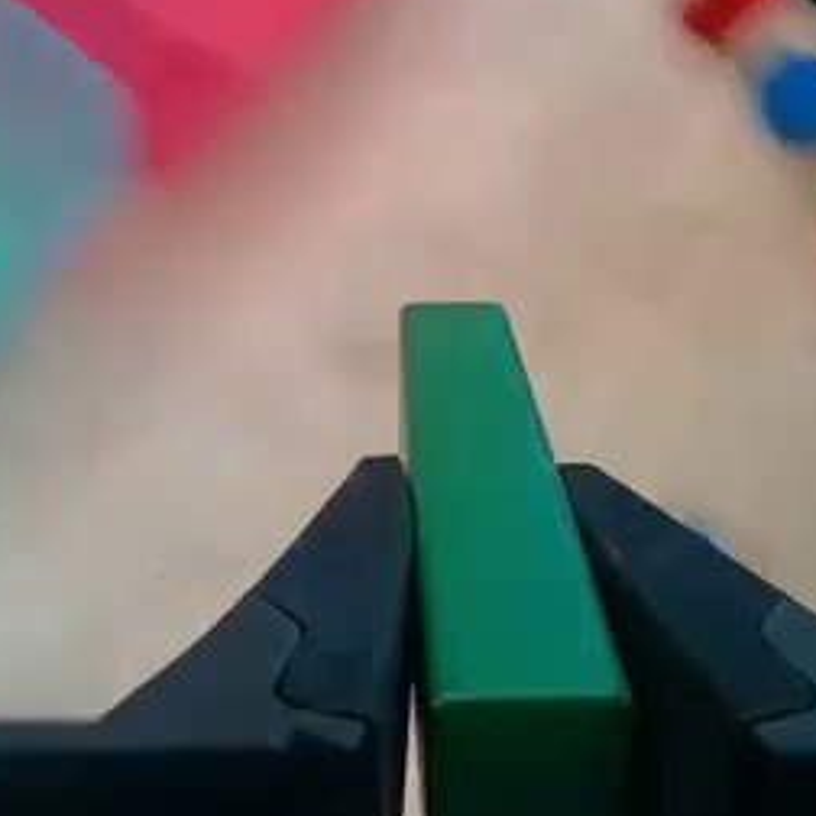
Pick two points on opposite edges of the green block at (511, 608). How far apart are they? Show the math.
Physical size ≈ 1.4 cm
Edge pixels: (420, 615), (601, 603)
Size in the image = sqrt((601 - 420)^2 + (615 - 603)^2) = 181 px
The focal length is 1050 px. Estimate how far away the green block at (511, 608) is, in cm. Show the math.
Distance = focal length * physical size / size in the image = 1050 * 1.4 / 181 = 8.1 cm
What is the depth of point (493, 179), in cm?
34.9
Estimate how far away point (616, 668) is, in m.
0.073
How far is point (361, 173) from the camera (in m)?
0.326
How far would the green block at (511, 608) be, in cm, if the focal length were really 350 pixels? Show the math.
Distance = focal length * physical size / size in the image = 350 * 1.4 / 181 = 2.7 cm
